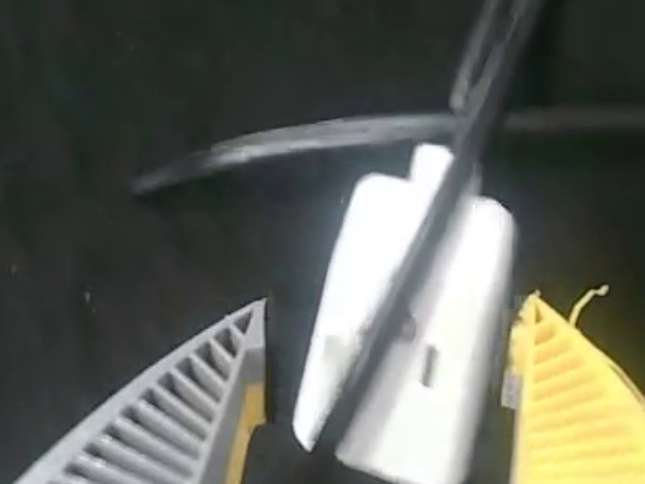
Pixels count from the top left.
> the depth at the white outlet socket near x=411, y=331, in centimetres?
Approximately 13.3 centimetres.
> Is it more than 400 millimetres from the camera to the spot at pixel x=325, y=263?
No.
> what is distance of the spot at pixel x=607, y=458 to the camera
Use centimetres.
Approximately 9.0 centimetres.
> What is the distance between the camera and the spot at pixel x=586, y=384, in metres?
Approximately 0.102 metres.
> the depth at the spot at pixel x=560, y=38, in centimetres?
Approximately 13.5 centimetres.
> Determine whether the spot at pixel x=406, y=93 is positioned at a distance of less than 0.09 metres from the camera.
No.
